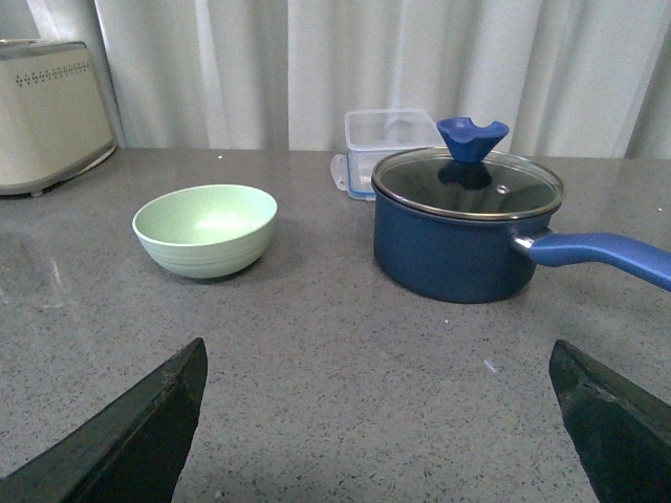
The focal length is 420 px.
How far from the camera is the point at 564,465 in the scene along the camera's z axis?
0.762 ft

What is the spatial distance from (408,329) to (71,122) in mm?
588

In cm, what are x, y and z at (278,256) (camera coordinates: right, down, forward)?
(-5.9, 0.0, 43.0)

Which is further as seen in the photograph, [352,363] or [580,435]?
[352,363]

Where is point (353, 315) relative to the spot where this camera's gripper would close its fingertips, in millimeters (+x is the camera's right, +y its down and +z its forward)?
(7, 27, 248)

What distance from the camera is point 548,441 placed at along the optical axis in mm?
245

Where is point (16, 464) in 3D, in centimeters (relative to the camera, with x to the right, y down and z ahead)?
(-18.2, 11.9, 23.6)

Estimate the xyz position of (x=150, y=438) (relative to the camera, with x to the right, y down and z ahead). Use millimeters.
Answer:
(-33, 33, 75)

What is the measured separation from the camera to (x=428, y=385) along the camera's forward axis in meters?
0.28

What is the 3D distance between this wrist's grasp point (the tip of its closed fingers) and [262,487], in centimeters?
16.7

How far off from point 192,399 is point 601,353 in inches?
12.56

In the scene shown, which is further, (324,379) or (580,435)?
(324,379)

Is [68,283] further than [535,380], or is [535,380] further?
[68,283]

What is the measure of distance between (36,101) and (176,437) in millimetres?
626

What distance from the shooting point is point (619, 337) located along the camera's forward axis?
1.063 ft

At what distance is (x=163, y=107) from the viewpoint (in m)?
0.73

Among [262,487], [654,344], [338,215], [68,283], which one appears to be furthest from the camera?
[338,215]

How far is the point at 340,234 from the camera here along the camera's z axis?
47.1 centimetres

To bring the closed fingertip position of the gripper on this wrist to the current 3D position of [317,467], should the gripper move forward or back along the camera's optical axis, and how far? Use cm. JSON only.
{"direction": "forward", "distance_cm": 13.3}

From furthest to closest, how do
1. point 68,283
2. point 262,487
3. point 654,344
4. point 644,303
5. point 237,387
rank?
point 68,283 > point 644,303 > point 654,344 > point 237,387 > point 262,487

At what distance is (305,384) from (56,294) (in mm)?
257

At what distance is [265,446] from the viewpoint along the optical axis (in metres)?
0.24

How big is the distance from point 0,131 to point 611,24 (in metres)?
0.85

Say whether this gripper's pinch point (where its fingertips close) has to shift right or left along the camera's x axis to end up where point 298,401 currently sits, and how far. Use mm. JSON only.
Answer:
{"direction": "left", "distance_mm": 32}

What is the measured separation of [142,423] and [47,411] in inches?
10.14

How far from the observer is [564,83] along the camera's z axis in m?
0.67

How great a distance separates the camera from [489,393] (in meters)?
0.28
